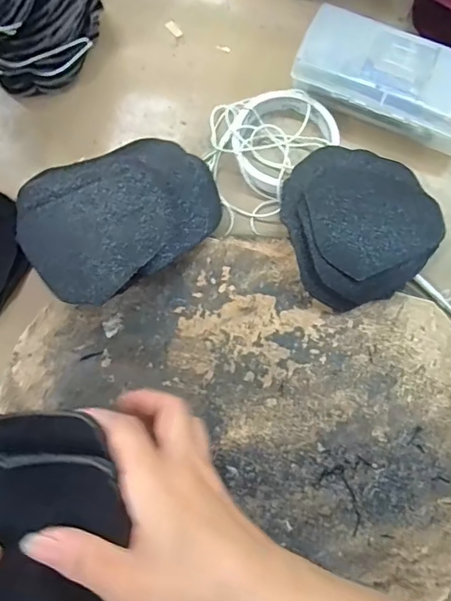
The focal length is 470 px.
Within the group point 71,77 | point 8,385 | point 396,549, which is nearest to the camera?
point 396,549

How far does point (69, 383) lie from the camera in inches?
13.85

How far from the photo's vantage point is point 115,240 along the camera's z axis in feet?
1.10

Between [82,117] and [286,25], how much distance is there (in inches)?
8.14

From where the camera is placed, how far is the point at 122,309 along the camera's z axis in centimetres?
36.6

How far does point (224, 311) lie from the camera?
363 millimetres

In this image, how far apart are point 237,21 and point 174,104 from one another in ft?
0.35

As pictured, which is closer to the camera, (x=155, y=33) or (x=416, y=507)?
(x=416, y=507)

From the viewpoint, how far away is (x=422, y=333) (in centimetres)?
35.1

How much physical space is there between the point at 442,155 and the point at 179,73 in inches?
9.78

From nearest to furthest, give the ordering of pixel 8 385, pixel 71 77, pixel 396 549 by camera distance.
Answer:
pixel 396 549, pixel 8 385, pixel 71 77

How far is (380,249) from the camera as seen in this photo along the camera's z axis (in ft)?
1.12

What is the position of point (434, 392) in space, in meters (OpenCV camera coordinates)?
(0.156, 0.068, 0.340)

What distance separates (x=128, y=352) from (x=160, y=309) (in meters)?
0.04

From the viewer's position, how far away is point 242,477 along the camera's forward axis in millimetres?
331

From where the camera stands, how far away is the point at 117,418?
0.27m

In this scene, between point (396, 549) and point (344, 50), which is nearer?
point (396, 549)

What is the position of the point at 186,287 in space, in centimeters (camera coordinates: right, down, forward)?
(-3.0, -1.0, 36.9)

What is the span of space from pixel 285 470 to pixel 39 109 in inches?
14.58

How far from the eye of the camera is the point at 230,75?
1.416 ft

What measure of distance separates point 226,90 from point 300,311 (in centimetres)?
22.0

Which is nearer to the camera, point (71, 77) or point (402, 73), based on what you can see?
point (402, 73)

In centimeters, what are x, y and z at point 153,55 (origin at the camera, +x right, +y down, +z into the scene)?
(-6.6, -22.7, 43.7)
